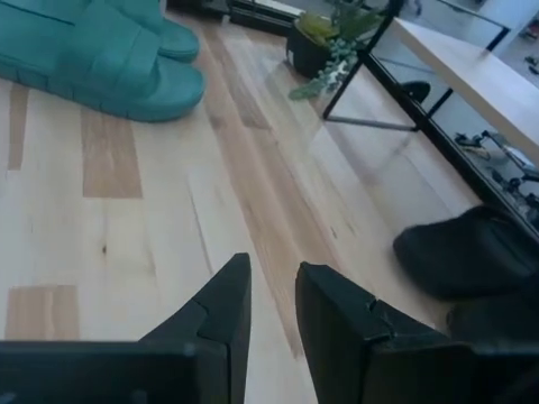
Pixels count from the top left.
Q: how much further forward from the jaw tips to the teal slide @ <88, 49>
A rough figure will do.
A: Approximately 249mm
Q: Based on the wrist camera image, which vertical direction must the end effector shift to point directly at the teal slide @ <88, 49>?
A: Up
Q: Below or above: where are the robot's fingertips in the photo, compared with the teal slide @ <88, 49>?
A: Below
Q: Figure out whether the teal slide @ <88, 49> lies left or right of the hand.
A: Left
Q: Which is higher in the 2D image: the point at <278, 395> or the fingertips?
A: The fingertips
